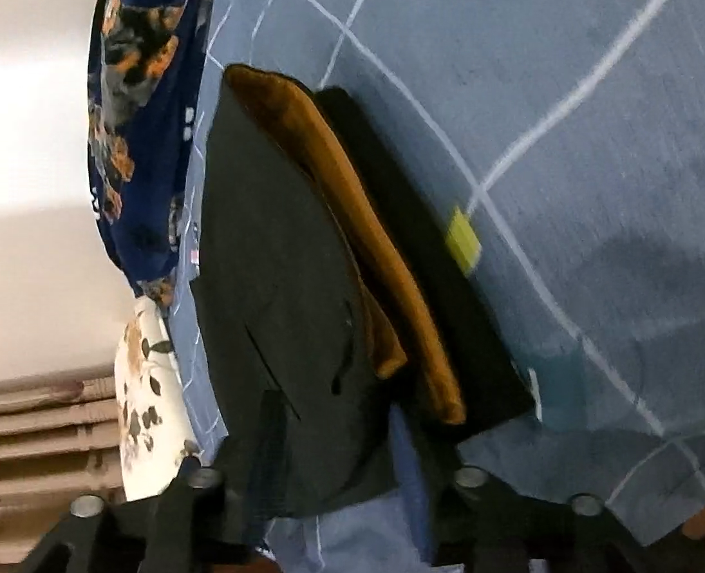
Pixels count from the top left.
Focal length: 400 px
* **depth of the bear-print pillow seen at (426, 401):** not in view
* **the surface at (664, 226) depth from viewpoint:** 7.4 cm
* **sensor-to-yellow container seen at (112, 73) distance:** not in frame
